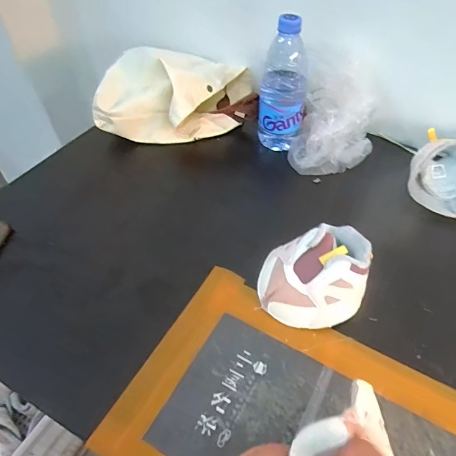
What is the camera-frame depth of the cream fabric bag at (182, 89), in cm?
60.7
